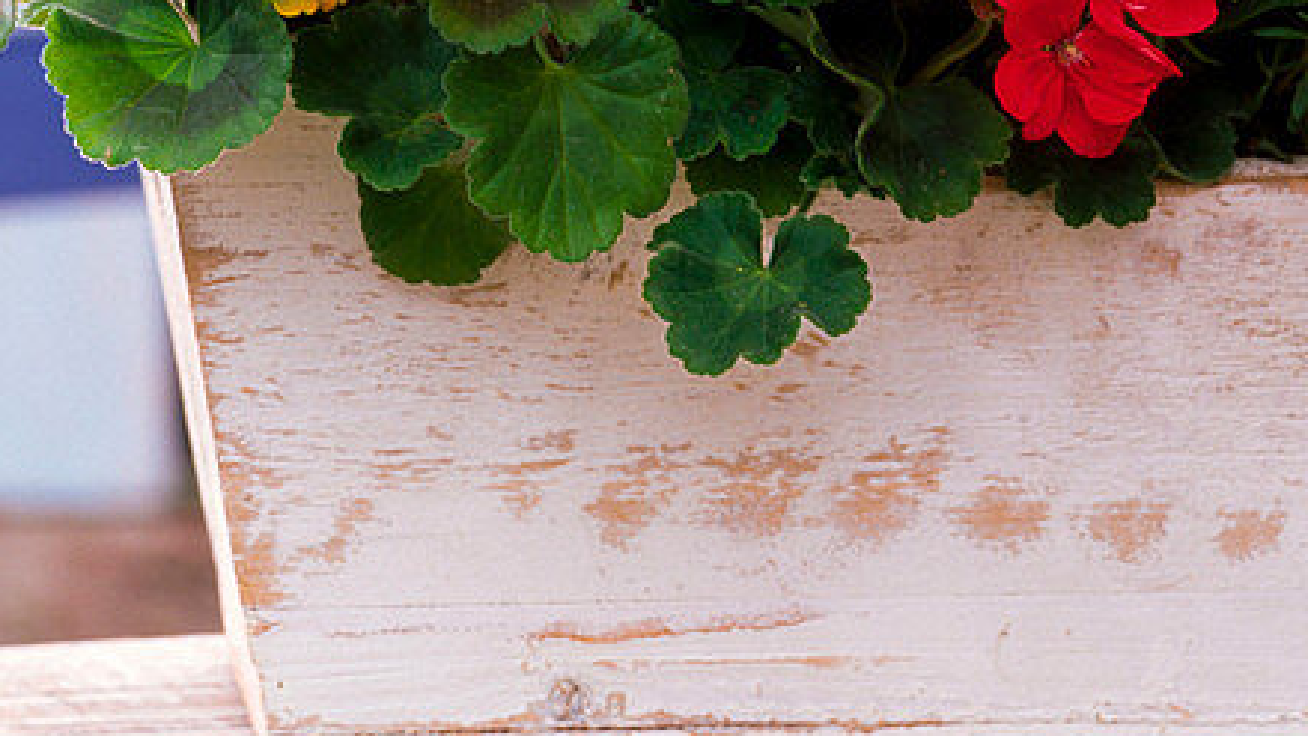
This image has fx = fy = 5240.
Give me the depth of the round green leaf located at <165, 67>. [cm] About 129.8 centimeters.
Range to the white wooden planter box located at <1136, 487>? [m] About 1.382 meters.
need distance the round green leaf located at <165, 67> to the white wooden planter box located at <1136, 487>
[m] About 0.279 meters.
